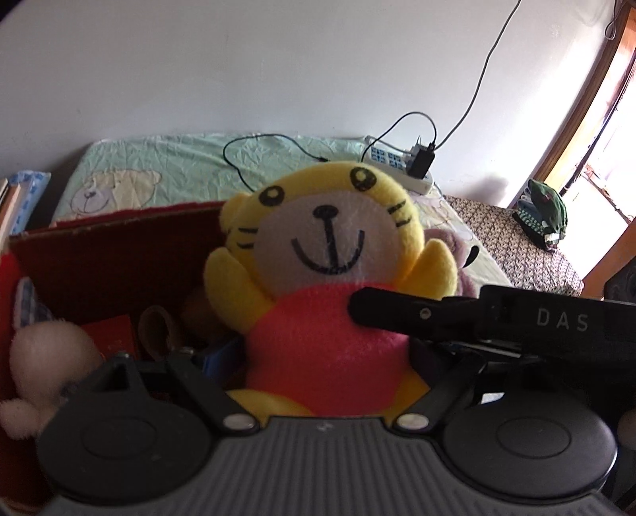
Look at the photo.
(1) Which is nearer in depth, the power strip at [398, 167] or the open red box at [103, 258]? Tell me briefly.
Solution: The open red box is nearer the lens.
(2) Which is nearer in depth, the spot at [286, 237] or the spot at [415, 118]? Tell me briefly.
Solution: The spot at [286, 237] is nearer the lens.
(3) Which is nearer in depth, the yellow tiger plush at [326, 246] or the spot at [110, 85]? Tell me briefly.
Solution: The yellow tiger plush at [326, 246] is nearer the lens.
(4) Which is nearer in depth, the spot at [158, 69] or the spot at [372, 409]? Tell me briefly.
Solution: The spot at [372, 409] is nearer the lens.
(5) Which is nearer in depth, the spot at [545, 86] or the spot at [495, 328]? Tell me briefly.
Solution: The spot at [495, 328] is nearer the lens.
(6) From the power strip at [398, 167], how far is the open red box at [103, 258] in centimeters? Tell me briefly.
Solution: Estimated: 56.7 centimetres.
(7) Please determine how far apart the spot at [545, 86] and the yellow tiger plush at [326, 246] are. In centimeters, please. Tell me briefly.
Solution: Roughly 123.8 centimetres in a straight line.
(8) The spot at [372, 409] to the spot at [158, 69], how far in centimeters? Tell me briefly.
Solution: Roughly 60.1 centimetres.
